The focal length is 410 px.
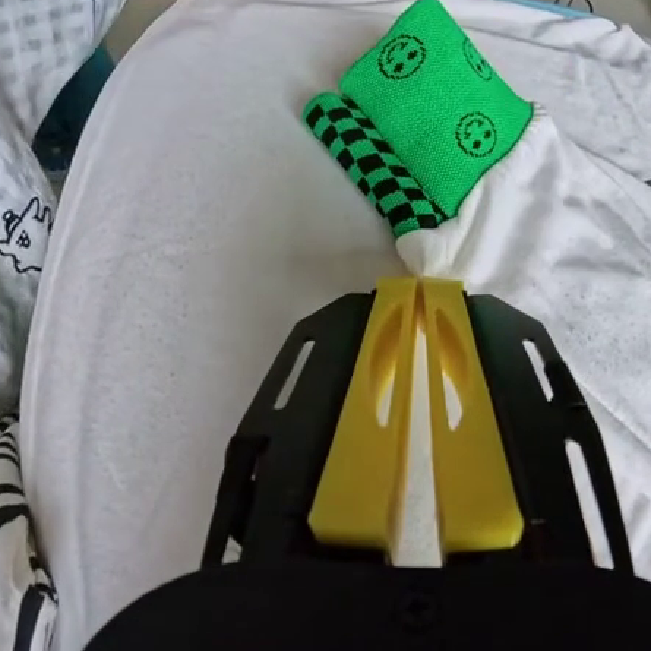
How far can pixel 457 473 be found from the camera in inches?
2.66

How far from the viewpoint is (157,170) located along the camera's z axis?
22.6cm

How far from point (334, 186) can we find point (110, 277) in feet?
0.421

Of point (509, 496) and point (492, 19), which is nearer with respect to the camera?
point (509, 496)

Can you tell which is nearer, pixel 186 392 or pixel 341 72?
pixel 186 392

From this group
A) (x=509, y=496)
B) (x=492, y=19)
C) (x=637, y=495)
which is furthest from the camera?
(x=492, y=19)

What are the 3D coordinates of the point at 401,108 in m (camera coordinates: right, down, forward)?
(0.037, -0.116, 0.201)

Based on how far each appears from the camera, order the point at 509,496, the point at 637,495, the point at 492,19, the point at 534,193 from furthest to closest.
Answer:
the point at 492,19 → the point at 534,193 → the point at 637,495 → the point at 509,496

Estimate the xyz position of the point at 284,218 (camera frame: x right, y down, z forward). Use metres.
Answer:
(-0.022, -0.054, 0.210)

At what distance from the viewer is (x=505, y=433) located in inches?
2.81

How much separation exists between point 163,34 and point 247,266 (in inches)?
8.97

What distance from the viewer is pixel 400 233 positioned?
194 mm

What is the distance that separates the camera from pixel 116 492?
17.4 centimetres

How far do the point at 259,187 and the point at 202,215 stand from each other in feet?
0.111

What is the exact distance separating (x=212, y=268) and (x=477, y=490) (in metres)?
0.171

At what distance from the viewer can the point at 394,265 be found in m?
0.199

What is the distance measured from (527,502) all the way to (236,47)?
0.317 metres

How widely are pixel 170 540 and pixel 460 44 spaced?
0.925 ft

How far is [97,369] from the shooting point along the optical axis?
19.3 centimetres

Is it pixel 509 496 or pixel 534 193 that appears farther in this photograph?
pixel 534 193

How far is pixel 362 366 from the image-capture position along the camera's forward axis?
92mm

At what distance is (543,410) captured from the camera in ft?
0.239

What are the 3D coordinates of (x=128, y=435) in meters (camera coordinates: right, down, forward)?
(-0.092, 0.050, 0.182)
